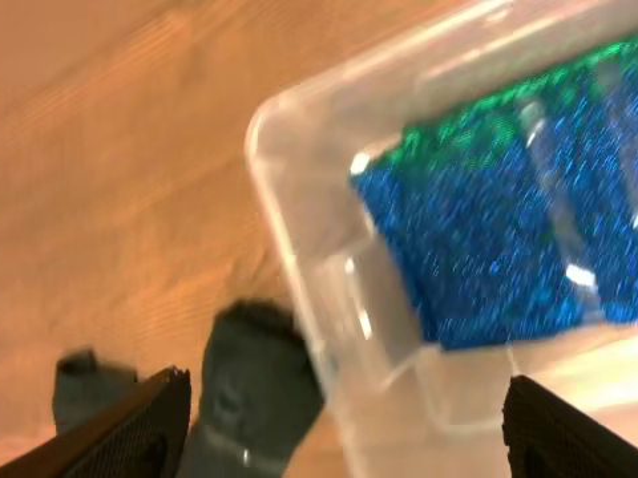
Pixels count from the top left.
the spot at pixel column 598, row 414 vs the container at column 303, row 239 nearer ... container at column 303, row 239
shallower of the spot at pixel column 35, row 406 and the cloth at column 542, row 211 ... cloth at column 542, row 211
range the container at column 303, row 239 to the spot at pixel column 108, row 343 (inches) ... 13.5
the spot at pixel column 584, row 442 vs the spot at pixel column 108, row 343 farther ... spot at pixel column 108, row 343
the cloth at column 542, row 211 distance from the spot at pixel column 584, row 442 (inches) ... 8.8
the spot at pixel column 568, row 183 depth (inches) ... 9.9
